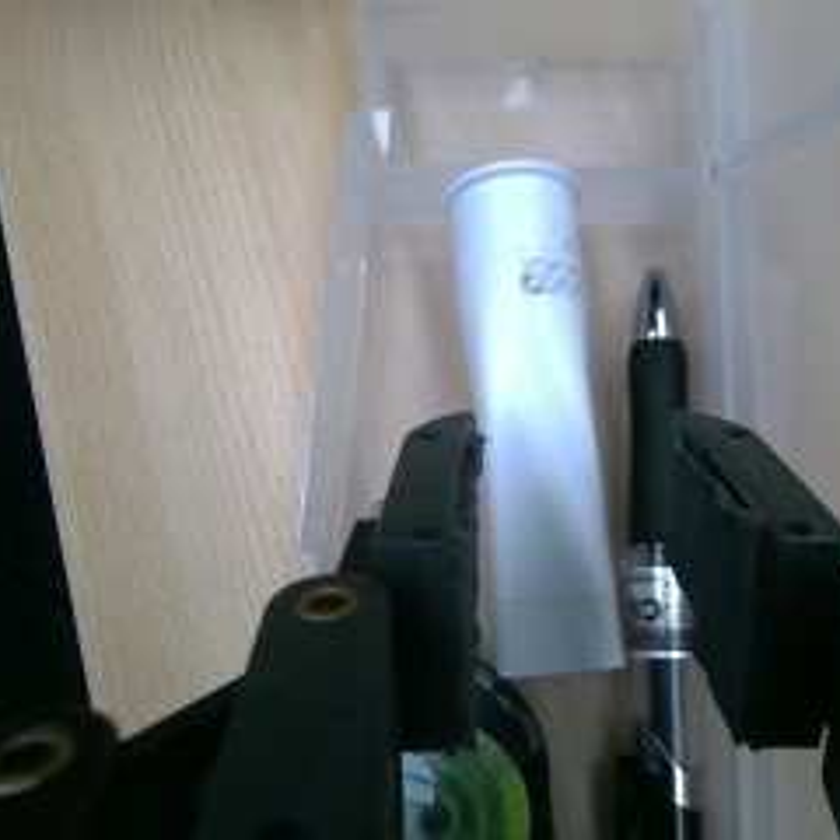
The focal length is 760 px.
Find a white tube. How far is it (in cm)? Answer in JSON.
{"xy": [512, 201], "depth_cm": 13.5}
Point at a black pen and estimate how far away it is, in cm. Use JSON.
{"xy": [656, 603], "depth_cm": 13.2}
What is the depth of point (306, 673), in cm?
6.1
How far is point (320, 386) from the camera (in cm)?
15.5
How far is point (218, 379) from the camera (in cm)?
15.6
